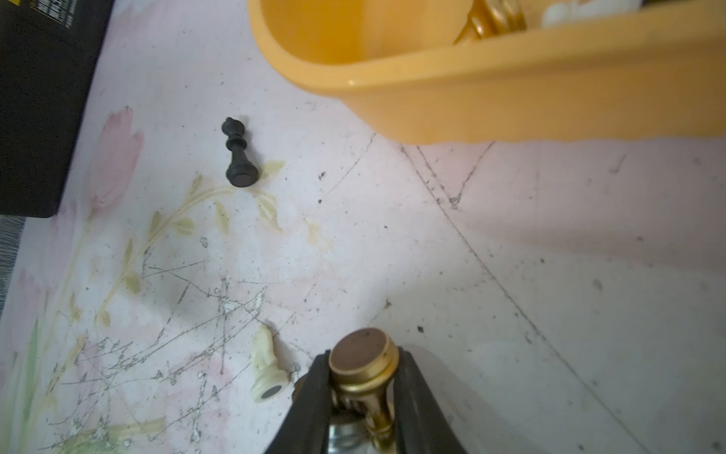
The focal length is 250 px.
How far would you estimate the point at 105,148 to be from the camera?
28.2cm

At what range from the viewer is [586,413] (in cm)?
8.1

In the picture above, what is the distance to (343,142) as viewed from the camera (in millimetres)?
139

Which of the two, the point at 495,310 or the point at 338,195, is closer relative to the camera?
the point at 495,310

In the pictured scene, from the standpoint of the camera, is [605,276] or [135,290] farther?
[135,290]

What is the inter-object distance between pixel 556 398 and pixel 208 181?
0.727 ft

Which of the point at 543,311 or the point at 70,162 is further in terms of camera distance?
the point at 70,162

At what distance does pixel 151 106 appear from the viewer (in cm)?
24.6

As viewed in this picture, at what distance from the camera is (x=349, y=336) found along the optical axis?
0.095 metres

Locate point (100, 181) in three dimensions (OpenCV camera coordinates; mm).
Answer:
(-283, -41, 277)

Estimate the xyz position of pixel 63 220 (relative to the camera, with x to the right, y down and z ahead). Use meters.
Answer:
(-0.360, -0.002, 0.309)

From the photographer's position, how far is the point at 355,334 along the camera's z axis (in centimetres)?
9.6

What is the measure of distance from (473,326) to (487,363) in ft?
0.041

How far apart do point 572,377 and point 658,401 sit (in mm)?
20

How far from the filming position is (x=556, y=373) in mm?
86

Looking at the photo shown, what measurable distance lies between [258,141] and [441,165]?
121 mm

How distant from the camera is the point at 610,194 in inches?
3.39

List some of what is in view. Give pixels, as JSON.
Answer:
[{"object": "yellow-orange storage box", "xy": [510, 90]}]
